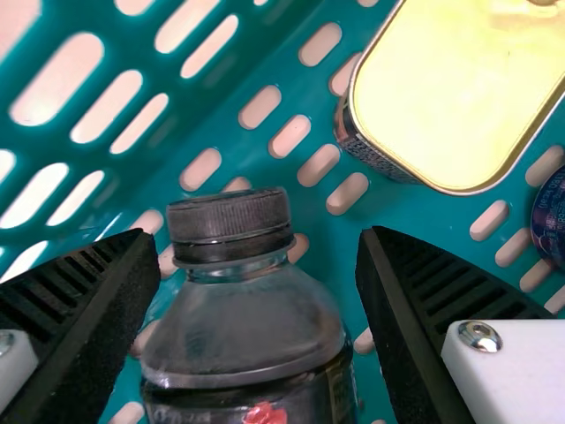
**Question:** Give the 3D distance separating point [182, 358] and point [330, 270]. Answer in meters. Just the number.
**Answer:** 0.081

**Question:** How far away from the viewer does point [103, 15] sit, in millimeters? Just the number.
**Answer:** 72

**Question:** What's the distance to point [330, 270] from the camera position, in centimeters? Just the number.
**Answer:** 15.7

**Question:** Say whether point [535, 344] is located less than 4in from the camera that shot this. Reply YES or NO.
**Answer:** YES.

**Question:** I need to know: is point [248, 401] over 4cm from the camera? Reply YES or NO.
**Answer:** YES.

